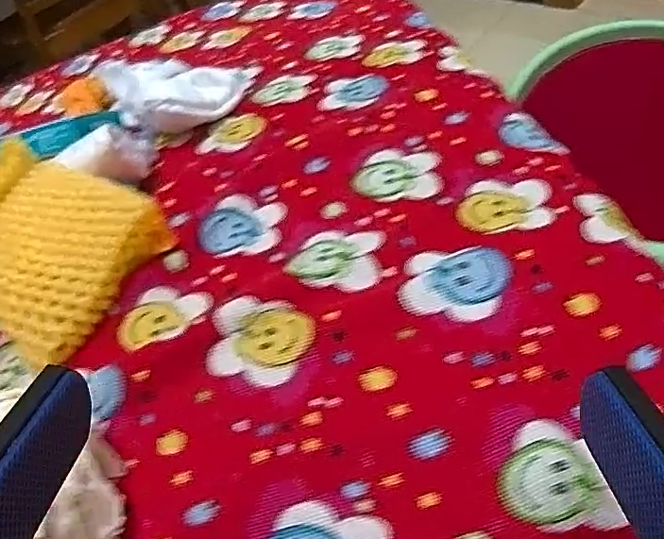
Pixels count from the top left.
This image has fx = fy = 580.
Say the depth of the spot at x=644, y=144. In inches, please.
Depth: 16.2 in.

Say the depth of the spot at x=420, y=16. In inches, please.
Depth: 15.2 in.

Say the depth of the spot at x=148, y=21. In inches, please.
Depth: 53.6 in.

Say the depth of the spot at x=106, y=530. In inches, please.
Depth: 6.3 in.

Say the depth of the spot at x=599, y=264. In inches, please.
Depth: 7.7 in.

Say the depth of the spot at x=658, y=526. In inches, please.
Depth: 2.9 in.

